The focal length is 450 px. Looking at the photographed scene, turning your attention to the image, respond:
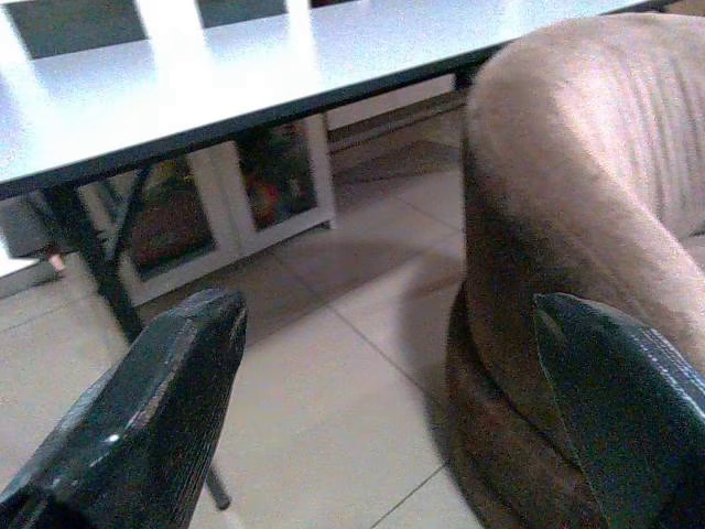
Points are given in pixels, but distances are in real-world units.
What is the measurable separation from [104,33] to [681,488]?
1.07 m

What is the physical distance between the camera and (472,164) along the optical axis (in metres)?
0.49

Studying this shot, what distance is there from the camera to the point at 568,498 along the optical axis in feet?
1.61

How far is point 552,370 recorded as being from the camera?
0.10m

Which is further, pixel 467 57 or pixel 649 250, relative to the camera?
pixel 467 57

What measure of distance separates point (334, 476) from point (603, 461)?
84.3 centimetres

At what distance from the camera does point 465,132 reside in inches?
20.23

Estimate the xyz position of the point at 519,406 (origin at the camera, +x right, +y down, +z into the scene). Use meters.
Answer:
(0.196, 0.169, 0.543)

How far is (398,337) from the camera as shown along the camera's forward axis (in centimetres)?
107.7

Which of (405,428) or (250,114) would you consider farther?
(405,428)

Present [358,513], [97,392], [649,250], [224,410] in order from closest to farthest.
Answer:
1. [97,392]
2. [224,410]
3. [649,250]
4. [358,513]

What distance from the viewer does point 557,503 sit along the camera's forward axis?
0.51 metres

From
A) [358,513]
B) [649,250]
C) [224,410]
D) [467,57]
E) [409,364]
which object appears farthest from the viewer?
[409,364]

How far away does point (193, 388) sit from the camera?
0.07 metres

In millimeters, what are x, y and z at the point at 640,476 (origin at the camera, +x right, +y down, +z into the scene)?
(43, 32, 68)

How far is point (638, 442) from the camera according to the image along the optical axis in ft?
0.23

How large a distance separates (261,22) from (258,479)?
87.0cm

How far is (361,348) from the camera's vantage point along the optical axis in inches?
41.69

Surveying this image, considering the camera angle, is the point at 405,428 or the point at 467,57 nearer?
the point at 467,57

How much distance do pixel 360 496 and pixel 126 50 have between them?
34.16 inches

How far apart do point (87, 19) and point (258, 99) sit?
2.033ft

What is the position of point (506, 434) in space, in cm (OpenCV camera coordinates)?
(18.8, 21.3, 56.7)

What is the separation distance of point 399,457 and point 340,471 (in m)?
0.11
